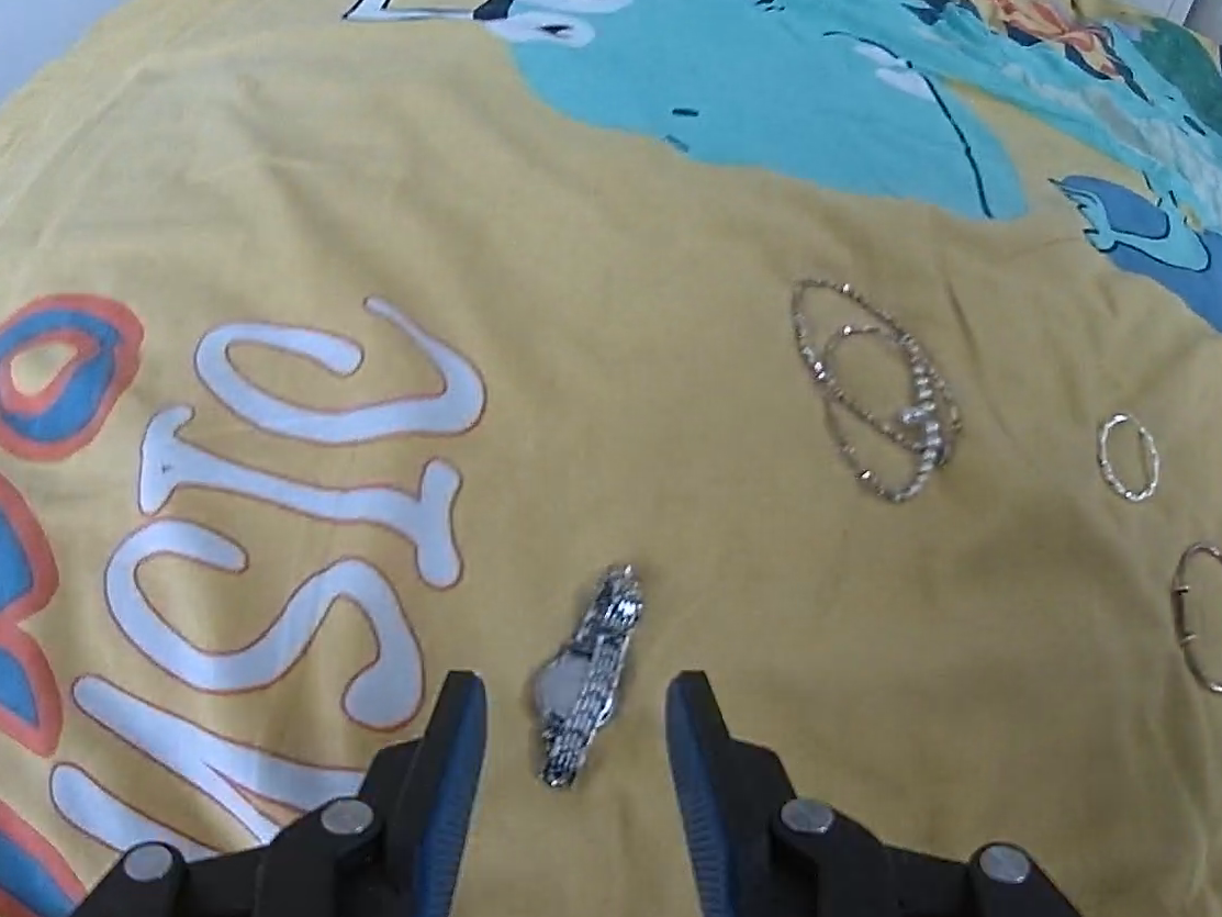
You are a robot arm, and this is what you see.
Prompt: What is the Euclidean distance between the bed seen at column 256, row 211 and the watch seen at column 591, row 674? Give it in cm.
Response: 23.6

Prompt: Hey, how wide's the watch seen at column 591, row 674? Give it in cm.
Response: 2.0

Prompt: The bed seen at column 256, row 211 is how far from the camera? Give it in cm.
Response: 24.8

Prompt: distance from camera to the watch seen at column 591, row 674? Give it in cm.
Response: 18.3

Prompt: What is the maximum extent of the watch seen at column 591, row 674? Give it in cm.
Response: 5.4

